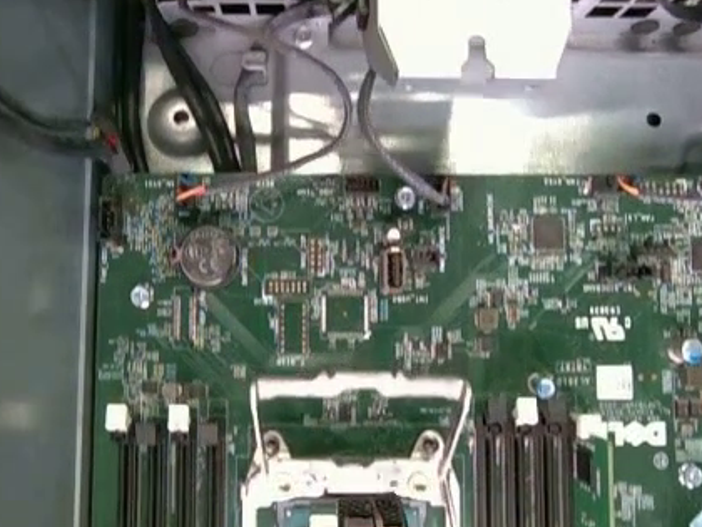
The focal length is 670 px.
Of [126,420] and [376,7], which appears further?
[126,420]

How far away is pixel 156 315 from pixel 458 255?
4.35 inches

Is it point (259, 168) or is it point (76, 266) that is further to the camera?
point (259, 168)

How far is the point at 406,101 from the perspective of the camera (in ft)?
0.843

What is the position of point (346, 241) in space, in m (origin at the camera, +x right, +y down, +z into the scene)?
(-0.002, -0.008, 0.239)

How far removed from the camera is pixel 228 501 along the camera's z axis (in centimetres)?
23.0

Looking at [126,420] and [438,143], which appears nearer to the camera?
[126,420]

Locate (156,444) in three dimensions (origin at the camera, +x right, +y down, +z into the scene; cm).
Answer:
(-6.7, 6.2, 22.6)

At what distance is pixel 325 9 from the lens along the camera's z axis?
22.8 cm

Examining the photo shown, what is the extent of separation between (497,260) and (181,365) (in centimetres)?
11.9

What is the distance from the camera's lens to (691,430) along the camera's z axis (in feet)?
0.795

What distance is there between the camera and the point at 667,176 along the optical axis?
24.8 centimetres

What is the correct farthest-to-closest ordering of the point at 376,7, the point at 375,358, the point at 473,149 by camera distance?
the point at 473,149
the point at 375,358
the point at 376,7

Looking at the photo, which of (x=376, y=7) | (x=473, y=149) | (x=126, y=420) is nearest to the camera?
(x=376, y=7)

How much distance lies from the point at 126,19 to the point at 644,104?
0.672 feet

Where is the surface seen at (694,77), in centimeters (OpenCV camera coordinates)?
(13.6, -7.3, 26.4)

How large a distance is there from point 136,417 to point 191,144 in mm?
103

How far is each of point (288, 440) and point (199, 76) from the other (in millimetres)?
141

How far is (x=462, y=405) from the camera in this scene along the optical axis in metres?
0.236

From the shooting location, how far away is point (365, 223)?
0.240 metres

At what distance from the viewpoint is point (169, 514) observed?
0.747 ft

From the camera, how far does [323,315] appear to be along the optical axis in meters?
0.237

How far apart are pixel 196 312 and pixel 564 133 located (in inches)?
6.14
